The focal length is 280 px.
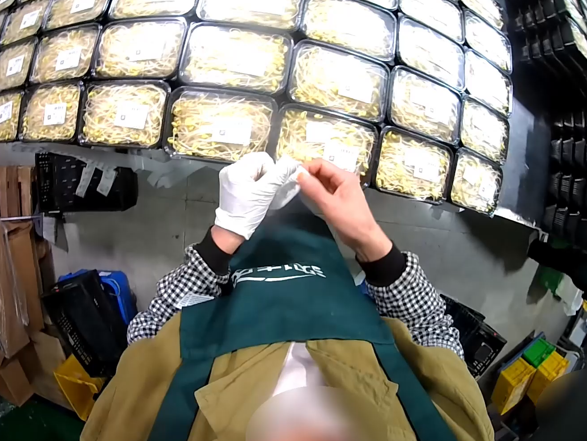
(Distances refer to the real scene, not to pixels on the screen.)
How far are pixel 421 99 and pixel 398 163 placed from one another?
5.46 inches

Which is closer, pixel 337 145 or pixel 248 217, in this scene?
pixel 248 217

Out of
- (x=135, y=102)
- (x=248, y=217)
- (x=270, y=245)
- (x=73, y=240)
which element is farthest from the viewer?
(x=73, y=240)

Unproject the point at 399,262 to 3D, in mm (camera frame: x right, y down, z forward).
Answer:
(144, 55, 349)

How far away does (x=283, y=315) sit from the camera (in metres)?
0.269

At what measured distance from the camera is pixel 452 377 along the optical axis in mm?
206

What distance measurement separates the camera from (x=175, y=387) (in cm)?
19.6

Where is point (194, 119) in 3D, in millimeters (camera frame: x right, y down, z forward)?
(-160, -166, 411)

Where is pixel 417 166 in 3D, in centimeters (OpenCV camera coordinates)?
(24.0, -10.4, 48.8)

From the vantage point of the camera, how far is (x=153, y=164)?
3.886ft

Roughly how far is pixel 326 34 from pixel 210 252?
16.34 inches

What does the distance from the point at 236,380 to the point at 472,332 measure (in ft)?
3.418

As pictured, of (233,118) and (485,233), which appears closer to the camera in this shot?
(233,118)

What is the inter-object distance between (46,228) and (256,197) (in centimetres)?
154.5

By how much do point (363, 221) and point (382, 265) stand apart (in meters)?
0.078

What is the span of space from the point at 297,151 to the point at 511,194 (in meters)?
0.736

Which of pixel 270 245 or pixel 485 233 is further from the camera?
pixel 485 233

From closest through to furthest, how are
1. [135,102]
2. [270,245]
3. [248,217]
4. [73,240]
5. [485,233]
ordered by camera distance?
[248,217] < [135,102] < [270,245] < [73,240] < [485,233]

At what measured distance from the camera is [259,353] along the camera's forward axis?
229 mm

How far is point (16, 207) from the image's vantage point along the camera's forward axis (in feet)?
3.366

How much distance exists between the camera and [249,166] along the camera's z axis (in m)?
0.307

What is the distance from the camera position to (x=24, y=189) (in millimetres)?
998

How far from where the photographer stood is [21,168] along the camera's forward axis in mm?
1015
